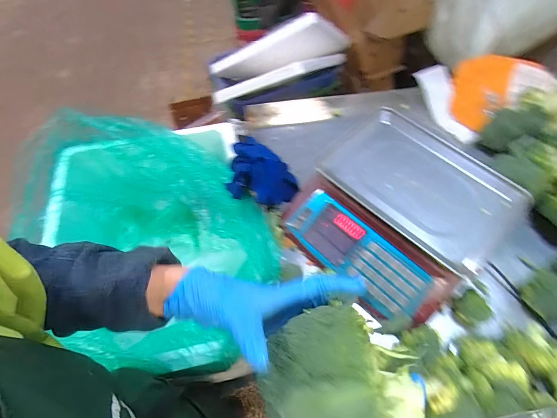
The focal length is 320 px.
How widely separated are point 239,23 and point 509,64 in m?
1.90

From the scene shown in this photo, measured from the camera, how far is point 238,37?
7.848ft

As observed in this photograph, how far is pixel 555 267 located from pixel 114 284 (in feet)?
2.48

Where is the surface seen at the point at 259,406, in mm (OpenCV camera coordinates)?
(-76, 769, 1232)

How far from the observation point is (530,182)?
2.159 ft

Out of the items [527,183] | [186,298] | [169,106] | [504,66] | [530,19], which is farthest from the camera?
[169,106]

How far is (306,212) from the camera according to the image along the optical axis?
2.050 feet

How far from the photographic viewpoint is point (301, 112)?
87.7 centimetres

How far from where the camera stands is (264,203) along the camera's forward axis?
2.213 feet

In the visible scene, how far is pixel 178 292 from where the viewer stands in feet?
1.04

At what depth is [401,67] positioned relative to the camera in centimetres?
176.8

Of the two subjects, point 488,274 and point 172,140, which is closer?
point 488,274

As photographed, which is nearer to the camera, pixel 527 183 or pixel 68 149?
pixel 527 183

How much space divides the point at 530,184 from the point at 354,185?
15.03 inches

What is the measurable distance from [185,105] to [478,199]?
1742 mm

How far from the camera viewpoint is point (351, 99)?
0.87m

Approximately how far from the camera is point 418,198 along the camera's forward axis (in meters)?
0.59

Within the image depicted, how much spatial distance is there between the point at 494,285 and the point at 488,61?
672 millimetres

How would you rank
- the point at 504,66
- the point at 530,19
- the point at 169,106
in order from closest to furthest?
the point at 504,66
the point at 530,19
the point at 169,106

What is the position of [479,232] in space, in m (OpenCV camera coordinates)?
(0.349, 0.041, 0.550)

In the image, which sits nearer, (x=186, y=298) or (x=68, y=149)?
(x=186, y=298)

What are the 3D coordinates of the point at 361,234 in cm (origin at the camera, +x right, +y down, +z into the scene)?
(15.4, 4.6, 58.4)

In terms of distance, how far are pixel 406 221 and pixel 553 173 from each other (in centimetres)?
35.9
